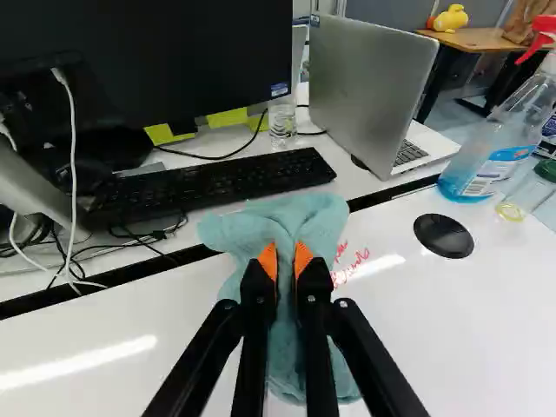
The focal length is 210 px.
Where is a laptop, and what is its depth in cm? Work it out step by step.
Location: (368, 87)
Edge pixels: (362, 21), (393, 174)
Size in pixels = sqrt((393 - 362)**2 + (174 - 21)**2) = 156 px
True size ~ 26.1 cm
Depth = focal length * true size / size in pixels = 210 * 26.1 / 156 = 35.1 cm
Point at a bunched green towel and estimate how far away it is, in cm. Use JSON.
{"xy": [307, 227], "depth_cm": 17.7}
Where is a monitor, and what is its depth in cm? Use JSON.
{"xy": [174, 52], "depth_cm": 26.6}
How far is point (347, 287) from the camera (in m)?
0.29
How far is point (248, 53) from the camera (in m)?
0.30
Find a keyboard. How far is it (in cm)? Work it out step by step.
Location: (218, 184)
Edge pixels: (95, 205), (329, 166)
Size in pixels = sqrt((329 - 95)**2 + (205 - 166)**2) = 237 px
True size ~ 42.5 cm
Depth = focal length * true size / size in pixels = 210 * 42.5 / 237 = 37.7 cm
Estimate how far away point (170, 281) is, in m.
0.30
